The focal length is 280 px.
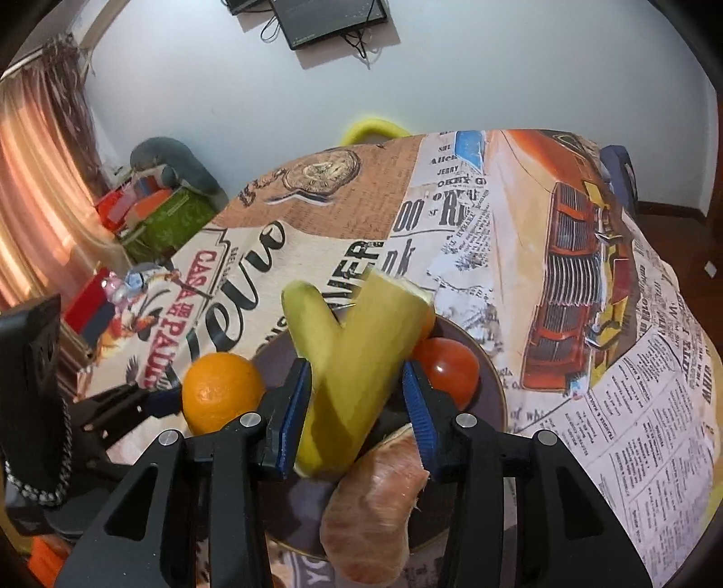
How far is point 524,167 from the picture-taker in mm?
271

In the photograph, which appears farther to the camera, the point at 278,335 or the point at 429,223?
the point at 429,223

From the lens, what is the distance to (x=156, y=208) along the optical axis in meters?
1.105

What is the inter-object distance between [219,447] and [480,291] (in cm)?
21.3

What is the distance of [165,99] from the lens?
3.119 ft

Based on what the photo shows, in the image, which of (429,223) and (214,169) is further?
(214,169)

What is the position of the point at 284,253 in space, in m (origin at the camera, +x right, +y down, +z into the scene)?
(-0.086, -0.058, 0.336)

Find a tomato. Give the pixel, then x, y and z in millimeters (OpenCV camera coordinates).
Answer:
(452, 371), at (53, 39, 141)

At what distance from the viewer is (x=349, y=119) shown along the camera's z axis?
3.303ft

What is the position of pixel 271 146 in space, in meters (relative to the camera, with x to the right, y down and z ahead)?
(-0.390, -0.730, 1.150)

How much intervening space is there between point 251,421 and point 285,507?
105 millimetres

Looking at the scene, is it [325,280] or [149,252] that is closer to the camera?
[325,280]

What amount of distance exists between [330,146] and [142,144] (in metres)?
1.102

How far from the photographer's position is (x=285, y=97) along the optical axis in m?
0.956

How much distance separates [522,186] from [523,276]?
0.131 metres

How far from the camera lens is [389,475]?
12.2 centimetres

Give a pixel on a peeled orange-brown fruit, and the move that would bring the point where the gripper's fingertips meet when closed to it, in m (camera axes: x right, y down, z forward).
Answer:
[375, 502], offset (0.010, 0.062, -0.020)

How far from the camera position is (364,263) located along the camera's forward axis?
29.6cm

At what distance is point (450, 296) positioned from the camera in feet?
0.744

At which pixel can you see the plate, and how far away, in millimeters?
(493, 385), 155 millimeters
